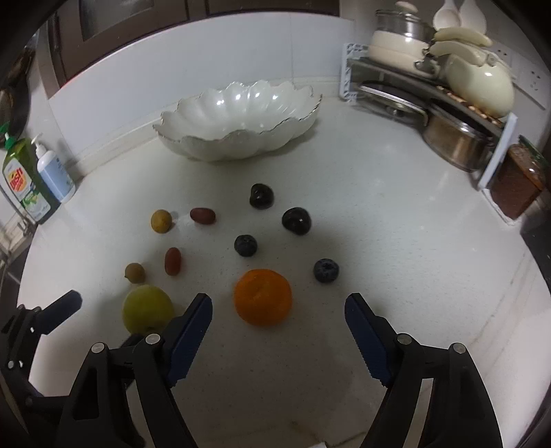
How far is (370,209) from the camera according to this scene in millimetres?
231

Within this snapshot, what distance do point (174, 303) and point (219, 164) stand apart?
0.685ft

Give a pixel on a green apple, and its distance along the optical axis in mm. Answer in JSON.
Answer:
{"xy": [147, 308], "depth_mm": 131}

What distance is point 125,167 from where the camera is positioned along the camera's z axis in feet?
1.099

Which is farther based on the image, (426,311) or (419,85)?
(419,85)

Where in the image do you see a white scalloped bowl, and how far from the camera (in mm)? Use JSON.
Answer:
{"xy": [237, 121], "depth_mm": 376}

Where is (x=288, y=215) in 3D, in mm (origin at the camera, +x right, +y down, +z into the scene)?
(10, -20, 203)

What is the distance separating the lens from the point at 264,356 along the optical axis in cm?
14.8

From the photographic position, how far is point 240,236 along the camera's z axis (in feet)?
0.658

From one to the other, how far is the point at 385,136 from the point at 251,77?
0.325 m

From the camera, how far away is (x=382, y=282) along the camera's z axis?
17.8 centimetres

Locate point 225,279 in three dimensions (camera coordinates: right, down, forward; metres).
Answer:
(-0.049, 0.039, 0.189)

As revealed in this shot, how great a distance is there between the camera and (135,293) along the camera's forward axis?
137 mm

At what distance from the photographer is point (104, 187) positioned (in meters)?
0.303

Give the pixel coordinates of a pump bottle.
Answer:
(54, 172)

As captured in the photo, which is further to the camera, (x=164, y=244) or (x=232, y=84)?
(x=232, y=84)

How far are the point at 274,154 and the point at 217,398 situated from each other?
0.310m

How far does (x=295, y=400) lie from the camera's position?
0.408 feet

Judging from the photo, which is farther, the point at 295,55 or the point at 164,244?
the point at 295,55

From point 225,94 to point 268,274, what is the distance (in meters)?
0.416

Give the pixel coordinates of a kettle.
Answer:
(479, 86)
